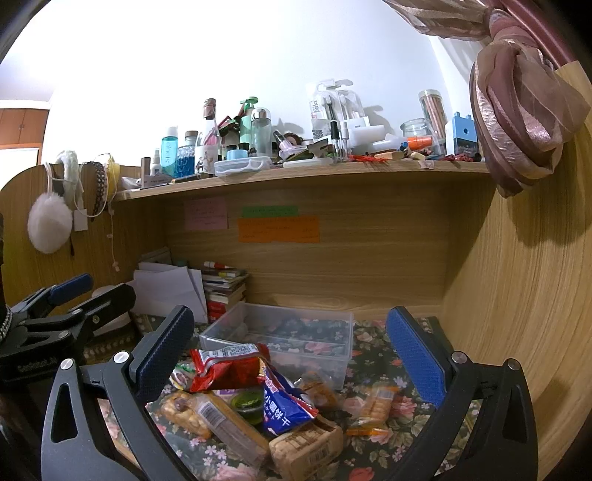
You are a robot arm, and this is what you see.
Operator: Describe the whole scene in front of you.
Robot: A desk with a wooden back panel and a curved wooden side is covered with a dark floral cloth, on which sit packaged snacks, a clear plastic bin and a stack of books and papers. A shelf above is crowded with bottles, jars and small items. A shiny pinkish-brown fabric hangs at the upper right, and a fluffy white pom-pom hangs on the left.
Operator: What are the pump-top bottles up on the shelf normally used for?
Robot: Dispensing liquid, such as soap or lotion
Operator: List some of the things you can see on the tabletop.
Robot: Snack packages, a clear plastic bin, books, papers, a floral cloth
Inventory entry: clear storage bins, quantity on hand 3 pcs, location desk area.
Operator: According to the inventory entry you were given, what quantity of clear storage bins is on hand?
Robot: 3 pcs
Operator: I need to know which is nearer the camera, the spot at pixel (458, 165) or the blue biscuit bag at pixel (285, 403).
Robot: the blue biscuit bag at pixel (285, 403)
